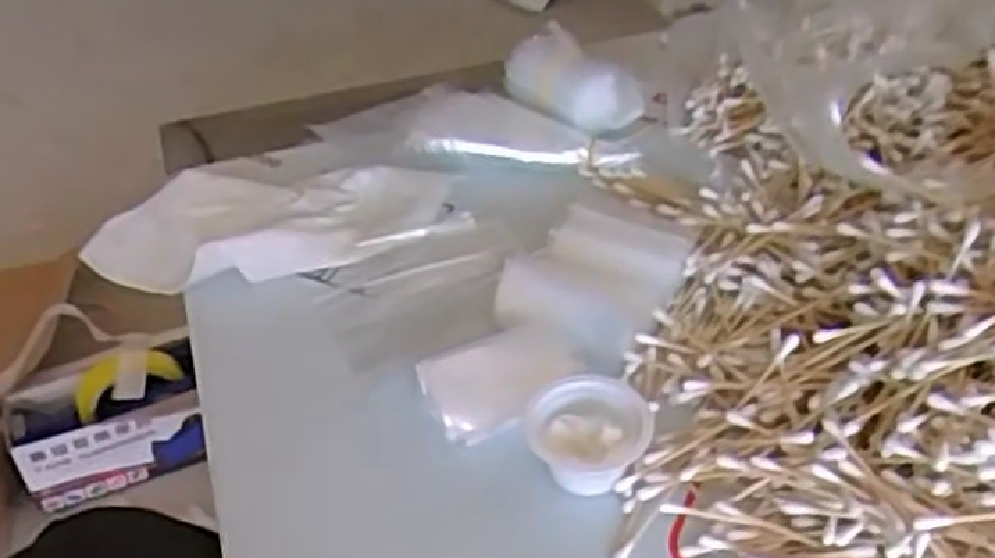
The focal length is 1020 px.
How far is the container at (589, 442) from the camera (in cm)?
45.2
